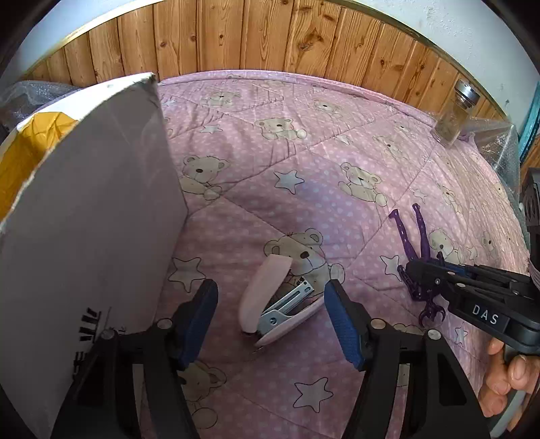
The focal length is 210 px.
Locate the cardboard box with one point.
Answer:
(90, 209)

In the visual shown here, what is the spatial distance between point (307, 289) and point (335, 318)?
0.039 meters

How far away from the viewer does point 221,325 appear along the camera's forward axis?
0.415 feet

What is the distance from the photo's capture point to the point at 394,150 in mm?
265

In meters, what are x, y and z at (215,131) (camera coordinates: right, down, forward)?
(-0.069, -0.123, 0.235)

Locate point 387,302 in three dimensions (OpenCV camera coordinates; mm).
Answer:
(97, 61, 144)

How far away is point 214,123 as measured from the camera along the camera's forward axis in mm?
246

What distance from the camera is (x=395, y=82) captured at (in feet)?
1.102

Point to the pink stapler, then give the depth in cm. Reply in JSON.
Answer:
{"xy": [260, 293], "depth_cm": 12.3}

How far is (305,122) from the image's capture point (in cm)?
26.5

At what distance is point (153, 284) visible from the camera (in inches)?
4.51

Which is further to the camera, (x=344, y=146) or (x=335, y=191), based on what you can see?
(x=344, y=146)

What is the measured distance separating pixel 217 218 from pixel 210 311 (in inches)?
3.49

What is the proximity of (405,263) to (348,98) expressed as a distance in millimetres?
360

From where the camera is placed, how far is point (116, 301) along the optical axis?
7.2cm

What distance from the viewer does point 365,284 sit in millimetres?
151

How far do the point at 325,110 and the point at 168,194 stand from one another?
0.297 metres

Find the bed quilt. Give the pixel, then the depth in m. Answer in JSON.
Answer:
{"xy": [303, 176], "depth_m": 0.206}

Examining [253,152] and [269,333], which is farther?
[253,152]

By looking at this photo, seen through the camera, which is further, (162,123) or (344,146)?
(344,146)
